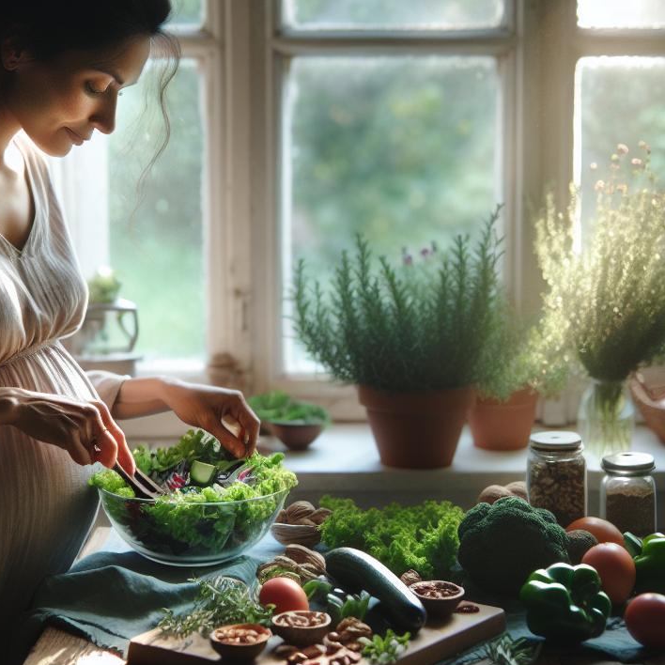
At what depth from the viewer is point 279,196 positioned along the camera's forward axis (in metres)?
2.61

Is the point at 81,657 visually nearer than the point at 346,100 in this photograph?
Yes

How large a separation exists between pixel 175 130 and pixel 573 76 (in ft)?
3.13

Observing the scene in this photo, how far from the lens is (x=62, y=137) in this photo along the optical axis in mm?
1660

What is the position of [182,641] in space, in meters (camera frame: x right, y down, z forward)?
(-0.20, 0.40, 1.41)

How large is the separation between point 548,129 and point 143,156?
962 millimetres

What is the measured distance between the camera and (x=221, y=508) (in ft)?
5.32

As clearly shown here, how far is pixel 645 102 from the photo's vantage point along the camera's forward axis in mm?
2541

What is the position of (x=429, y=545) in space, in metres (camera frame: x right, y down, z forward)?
(0.15, 0.33, 1.67)

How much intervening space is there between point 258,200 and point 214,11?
0.46 m

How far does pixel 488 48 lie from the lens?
252cm

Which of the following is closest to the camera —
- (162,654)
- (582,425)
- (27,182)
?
(162,654)

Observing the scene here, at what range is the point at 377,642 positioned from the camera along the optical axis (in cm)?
137

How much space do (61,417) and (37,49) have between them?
1.78 feet

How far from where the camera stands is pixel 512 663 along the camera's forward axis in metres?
1.37

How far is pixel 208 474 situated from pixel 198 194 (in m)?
1.02

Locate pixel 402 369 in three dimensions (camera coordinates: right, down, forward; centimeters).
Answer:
(15, 8, 226)

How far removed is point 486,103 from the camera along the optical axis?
8.44 ft

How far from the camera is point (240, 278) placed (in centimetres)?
260

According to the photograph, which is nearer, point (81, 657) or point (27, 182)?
point (81, 657)

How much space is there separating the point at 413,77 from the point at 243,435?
110 cm

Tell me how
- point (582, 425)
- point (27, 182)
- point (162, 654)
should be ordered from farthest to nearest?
point (582, 425), point (27, 182), point (162, 654)

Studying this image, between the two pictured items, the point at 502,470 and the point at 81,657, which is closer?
the point at 81,657
